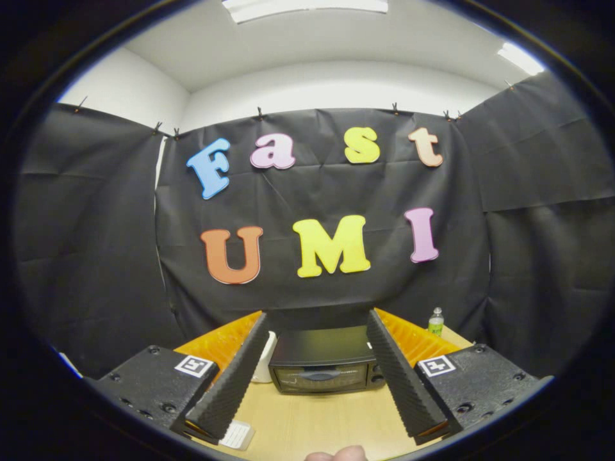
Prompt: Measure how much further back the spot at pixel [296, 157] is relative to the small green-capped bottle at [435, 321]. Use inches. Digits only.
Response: 15.9

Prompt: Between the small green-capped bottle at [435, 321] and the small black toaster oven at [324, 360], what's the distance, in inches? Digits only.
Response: 18.4

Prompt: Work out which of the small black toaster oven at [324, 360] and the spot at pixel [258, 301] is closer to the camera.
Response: small black toaster oven at [324, 360]

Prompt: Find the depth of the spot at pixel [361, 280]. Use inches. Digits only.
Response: 37.1

